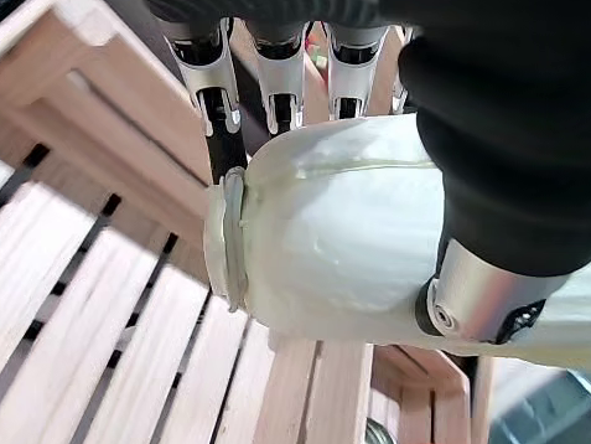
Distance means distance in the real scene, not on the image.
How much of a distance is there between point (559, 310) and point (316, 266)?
0.079 meters

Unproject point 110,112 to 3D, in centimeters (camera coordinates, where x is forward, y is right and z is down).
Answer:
(34.9, -15.9, -9.5)

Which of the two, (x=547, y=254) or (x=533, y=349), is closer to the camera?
(x=547, y=254)

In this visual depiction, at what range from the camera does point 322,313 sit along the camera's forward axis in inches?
4.97

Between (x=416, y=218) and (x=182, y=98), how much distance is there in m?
0.252

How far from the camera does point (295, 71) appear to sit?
0.444 feet

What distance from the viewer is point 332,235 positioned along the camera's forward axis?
0.118m

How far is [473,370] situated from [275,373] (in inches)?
19.76

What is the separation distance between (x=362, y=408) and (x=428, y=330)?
1.161 feet

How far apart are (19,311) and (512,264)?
0.362 metres

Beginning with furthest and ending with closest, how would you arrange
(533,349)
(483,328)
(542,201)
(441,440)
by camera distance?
1. (441,440)
2. (533,349)
3. (483,328)
4. (542,201)

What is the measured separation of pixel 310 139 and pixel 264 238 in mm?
35

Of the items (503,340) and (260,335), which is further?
(260,335)

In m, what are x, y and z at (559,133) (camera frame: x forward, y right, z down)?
(0.047, 0.033, -0.011)

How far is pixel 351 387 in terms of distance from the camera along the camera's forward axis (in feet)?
1.454

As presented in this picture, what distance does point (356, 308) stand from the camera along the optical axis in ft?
0.404

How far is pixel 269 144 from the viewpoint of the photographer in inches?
5.19

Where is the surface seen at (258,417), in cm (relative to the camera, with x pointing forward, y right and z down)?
(48.8, -4.5, 24.3)

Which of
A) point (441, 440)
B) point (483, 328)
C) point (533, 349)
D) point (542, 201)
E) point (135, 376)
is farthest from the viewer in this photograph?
point (441, 440)

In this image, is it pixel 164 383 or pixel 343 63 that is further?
pixel 164 383

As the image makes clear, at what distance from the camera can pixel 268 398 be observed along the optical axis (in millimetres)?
492

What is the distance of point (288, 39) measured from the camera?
122 millimetres

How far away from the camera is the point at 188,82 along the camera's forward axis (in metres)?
0.128
